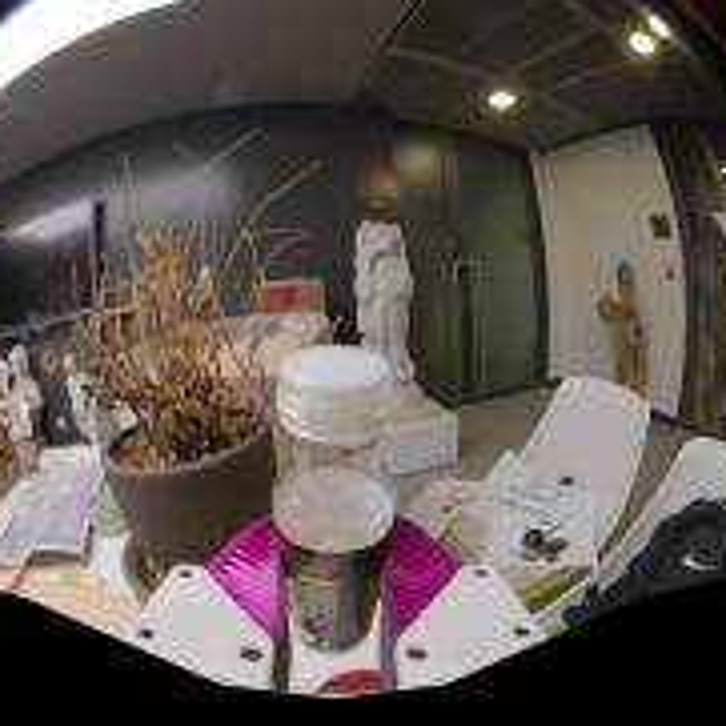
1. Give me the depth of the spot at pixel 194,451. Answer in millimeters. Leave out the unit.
345
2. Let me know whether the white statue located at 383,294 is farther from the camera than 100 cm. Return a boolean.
true
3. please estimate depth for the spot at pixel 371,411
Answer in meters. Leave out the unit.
0.10
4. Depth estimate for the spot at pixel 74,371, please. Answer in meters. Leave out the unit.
1.78
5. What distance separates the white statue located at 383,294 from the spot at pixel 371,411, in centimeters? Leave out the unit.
206
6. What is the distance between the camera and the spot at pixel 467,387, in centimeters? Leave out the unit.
320
